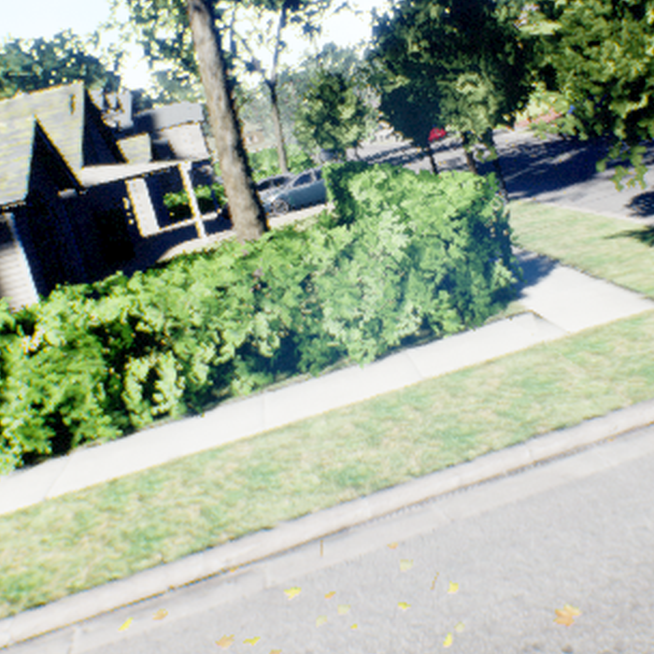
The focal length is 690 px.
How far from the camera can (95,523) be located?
6712 millimetres

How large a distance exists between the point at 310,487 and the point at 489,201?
15.9 feet

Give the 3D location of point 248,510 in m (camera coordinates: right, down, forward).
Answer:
(-0.61, 1.43, 6.08)

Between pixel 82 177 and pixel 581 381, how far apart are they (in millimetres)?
24460

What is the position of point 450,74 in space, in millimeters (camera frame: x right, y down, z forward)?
(2903, -5931, 15184)

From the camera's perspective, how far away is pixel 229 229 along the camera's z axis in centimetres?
3089

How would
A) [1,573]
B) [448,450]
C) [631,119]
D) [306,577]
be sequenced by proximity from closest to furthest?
[306,577] < [448,450] < [1,573] < [631,119]

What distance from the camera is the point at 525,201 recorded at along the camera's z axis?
16504 millimetres

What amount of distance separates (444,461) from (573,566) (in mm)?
1569

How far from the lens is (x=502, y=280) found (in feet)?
29.1

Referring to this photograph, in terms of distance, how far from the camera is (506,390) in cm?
673

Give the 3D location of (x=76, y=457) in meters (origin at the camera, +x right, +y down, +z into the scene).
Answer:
(-2.78, 1.37, 8.49)

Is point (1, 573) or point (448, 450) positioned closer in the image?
point (448, 450)

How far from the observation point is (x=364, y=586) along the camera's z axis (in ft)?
16.1

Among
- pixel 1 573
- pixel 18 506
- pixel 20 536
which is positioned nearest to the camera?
pixel 1 573

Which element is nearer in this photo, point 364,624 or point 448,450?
point 364,624

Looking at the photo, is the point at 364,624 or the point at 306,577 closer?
the point at 364,624

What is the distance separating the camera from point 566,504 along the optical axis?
501cm

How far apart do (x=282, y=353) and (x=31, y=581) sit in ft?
13.4

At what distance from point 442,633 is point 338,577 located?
3.23 ft

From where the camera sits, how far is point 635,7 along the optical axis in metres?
8.05

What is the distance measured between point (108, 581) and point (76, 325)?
352 centimetres

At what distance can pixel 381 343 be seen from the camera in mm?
8729
